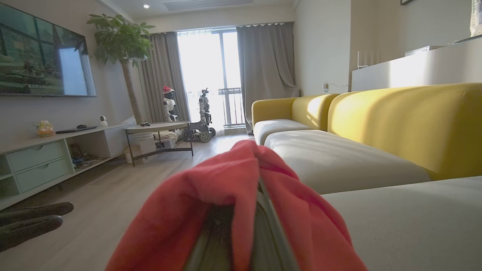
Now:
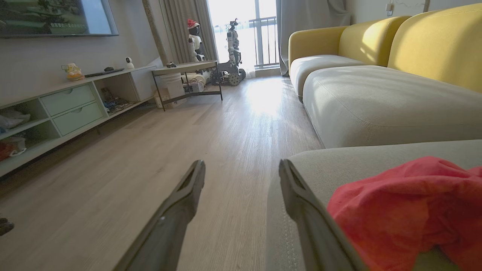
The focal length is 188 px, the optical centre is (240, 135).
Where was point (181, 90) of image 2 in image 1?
[153, 146]
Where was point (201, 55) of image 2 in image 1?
[174, 116]
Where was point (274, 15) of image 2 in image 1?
[239, 87]
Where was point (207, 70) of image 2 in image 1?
[179, 129]
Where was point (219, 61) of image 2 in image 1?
[191, 121]
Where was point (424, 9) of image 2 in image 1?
[348, 89]
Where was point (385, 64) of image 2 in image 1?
[325, 129]
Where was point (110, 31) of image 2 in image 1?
[87, 93]
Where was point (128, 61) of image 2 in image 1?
[103, 119]
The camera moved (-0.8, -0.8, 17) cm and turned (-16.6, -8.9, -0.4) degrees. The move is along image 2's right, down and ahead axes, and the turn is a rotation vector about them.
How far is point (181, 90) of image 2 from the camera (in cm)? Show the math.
Same point in image 1: (153, 146)
Lens distortion: small
Without the rotation = (153, 146) rotated by (16.6, 8.9, 0.4) degrees = (185, 91)
Parallax in x = 185 − 181 = 4 px, too small to triangulate
Depth ≈ 243.2 cm
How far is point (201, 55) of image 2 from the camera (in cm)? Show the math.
Same point in image 1: (174, 116)
Lens distortion: small
Without the rotation = (174, 116) rotated by (16.6, 8.9, 0.4) degrees = (202, 59)
Parallax in y = 59 − 55 = 4 px, too small to triangulate
Depth ≈ 331.8 cm
